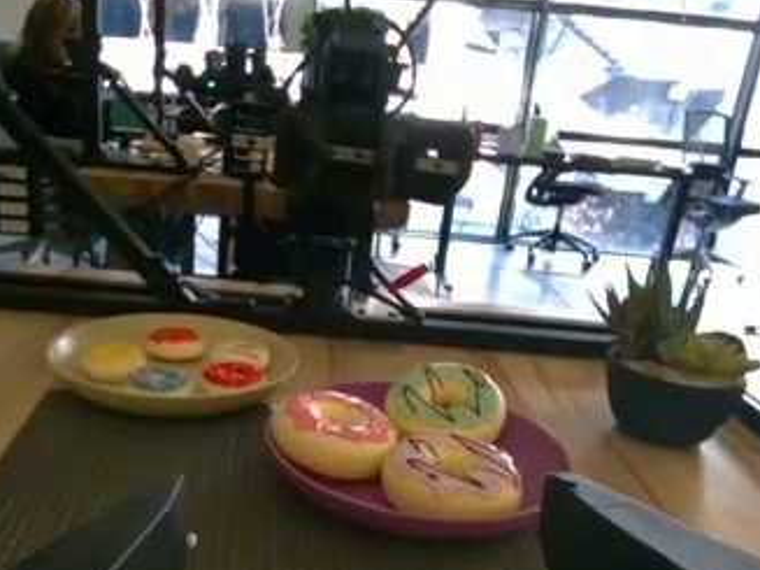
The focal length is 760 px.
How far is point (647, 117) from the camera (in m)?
3.786
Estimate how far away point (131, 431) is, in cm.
52.5
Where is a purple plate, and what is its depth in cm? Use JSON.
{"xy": [356, 503], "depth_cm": 42.5}
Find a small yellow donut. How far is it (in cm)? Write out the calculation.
Location: (110, 364)
Endpoints: (82, 362), (145, 362)
Size in pixels = 145 - 82 = 63 px
Real size ~ 4.8 cm
Distance = focal length * real size / size in pixels = 760 * 4.8 / 63 = 57.9 cm
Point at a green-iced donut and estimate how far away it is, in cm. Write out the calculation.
Location: (445, 401)
Endpoints: (386, 396), (505, 406)
Size in pixels = sqrt((505 - 386)**2 + (406 - 396)**2) = 119 px
Real size ~ 8.2 cm
Distance = focal length * real size / size in pixels = 760 * 8.2 / 119 = 52.4 cm
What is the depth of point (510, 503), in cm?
43.3
